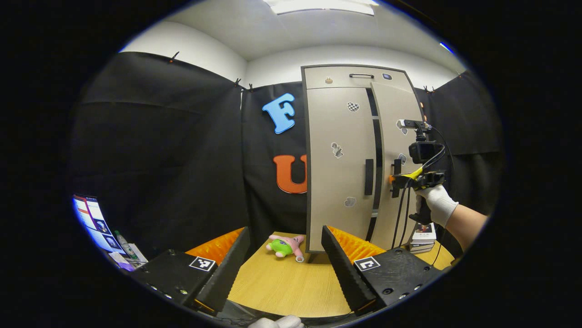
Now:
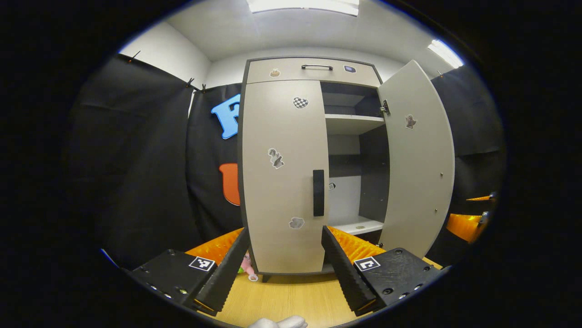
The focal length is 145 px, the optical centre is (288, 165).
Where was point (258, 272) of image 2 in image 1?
[308, 251]
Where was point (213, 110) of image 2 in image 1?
[263, 108]
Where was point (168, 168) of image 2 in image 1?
[226, 160]
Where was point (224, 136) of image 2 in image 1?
[277, 131]
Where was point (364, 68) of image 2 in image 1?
[398, 75]
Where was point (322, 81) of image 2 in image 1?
[367, 88]
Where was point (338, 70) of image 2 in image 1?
[378, 78]
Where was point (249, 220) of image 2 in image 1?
[313, 200]
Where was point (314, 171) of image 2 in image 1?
[366, 160]
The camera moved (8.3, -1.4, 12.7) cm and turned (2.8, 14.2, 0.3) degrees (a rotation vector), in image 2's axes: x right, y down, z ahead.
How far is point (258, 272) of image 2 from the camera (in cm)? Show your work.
In image 1: (308, 251)
Lens distortion: too large to triangulate
Depth by eye ≈ 44.4 cm
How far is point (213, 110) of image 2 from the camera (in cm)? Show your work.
In image 1: (263, 108)
Lens distortion: too large to triangulate
Depth by eye ≈ 85.6 cm
